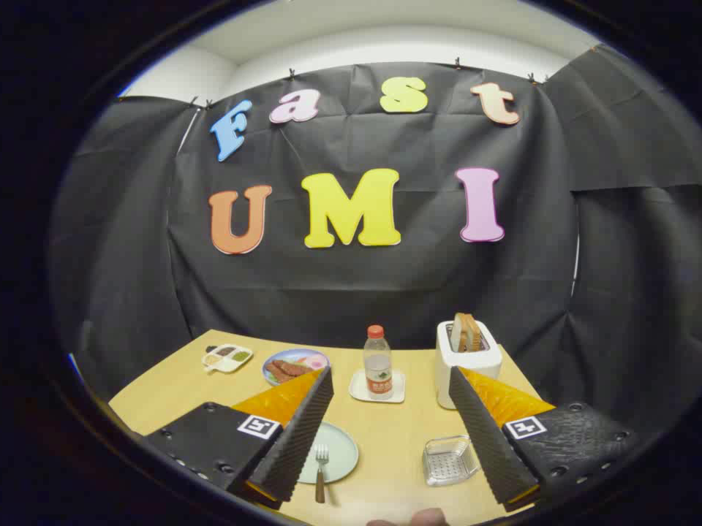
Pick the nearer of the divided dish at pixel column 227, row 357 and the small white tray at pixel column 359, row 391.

small white tray

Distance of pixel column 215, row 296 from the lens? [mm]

911

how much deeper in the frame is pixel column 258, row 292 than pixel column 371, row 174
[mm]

120

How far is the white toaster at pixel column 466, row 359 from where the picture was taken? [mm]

365

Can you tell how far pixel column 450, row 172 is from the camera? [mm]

696

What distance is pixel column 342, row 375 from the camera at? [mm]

571

